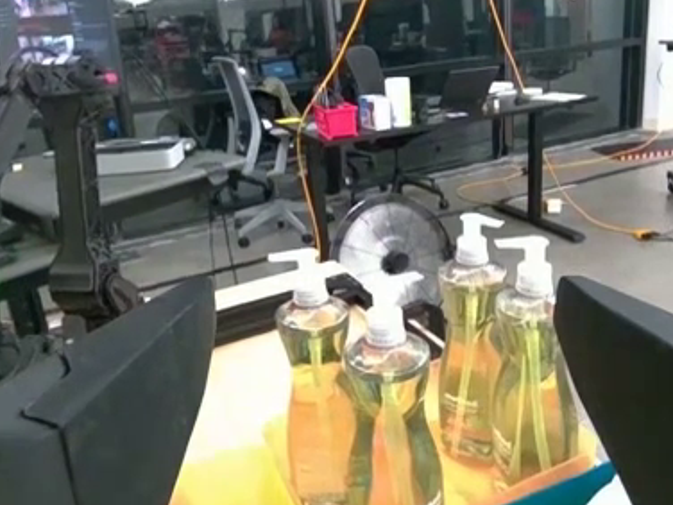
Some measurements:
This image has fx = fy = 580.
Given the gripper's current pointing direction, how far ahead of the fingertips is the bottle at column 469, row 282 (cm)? ~37.5cm
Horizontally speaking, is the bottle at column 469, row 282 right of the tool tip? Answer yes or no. yes
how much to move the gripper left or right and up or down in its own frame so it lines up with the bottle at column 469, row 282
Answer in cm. right by 11.0cm and down by 20.1cm
